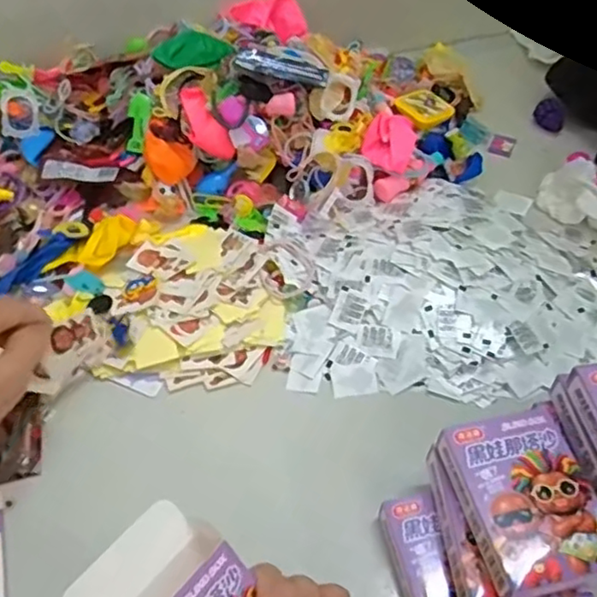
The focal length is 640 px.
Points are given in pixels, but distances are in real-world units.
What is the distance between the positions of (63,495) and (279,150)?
326mm

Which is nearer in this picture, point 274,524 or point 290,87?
point 274,524

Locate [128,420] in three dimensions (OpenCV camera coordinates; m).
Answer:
(-0.120, 0.086, 0.449)

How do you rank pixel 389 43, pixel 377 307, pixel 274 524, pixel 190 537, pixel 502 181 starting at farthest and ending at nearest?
pixel 389 43 → pixel 502 181 → pixel 377 307 → pixel 274 524 → pixel 190 537

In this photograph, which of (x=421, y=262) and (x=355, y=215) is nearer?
(x=421, y=262)

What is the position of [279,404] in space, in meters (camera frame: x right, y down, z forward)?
(-0.014, 0.076, 0.456)

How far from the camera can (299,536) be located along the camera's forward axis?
0.42m

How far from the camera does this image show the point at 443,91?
2.117 feet

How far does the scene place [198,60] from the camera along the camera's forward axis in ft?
1.84

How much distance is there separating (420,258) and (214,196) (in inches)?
7.67

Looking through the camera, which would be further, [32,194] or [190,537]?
[32,194]

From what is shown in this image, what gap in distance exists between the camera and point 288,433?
1.469 feet

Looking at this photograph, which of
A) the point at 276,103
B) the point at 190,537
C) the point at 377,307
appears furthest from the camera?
the point at 276,103

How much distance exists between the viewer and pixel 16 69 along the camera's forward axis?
0.60 m

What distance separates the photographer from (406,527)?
1.215 feet

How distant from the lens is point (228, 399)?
45.8 cm

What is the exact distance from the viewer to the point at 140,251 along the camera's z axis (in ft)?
1.72

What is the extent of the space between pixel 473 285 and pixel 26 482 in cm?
34.0

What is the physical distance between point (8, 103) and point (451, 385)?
1.486ft

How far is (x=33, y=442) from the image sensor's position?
43.3 centimetres

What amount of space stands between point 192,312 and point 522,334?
0.24m

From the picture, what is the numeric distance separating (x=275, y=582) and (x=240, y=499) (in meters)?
0.12

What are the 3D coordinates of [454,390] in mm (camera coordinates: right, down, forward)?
(110, 65, 450)
